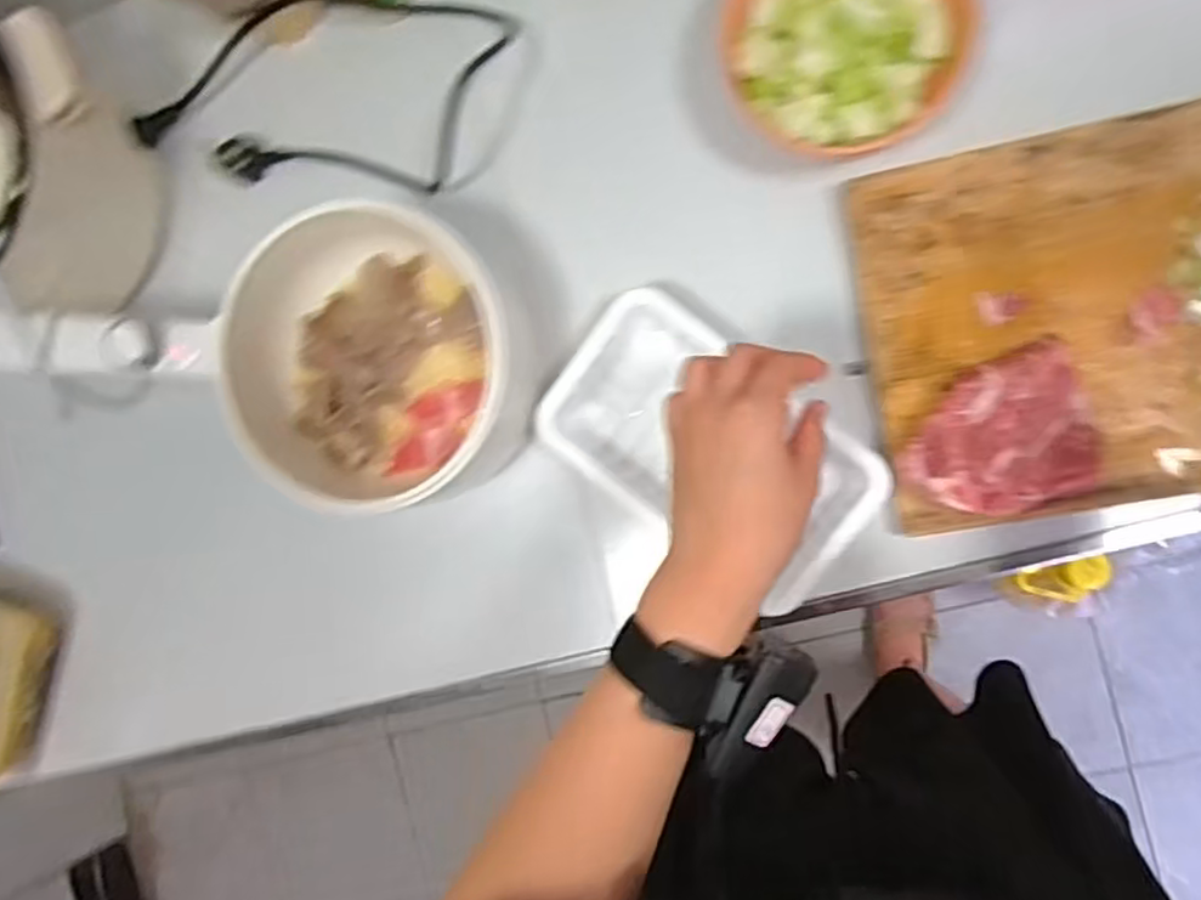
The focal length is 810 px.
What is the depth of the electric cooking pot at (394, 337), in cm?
55.7
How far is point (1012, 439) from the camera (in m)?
0.484
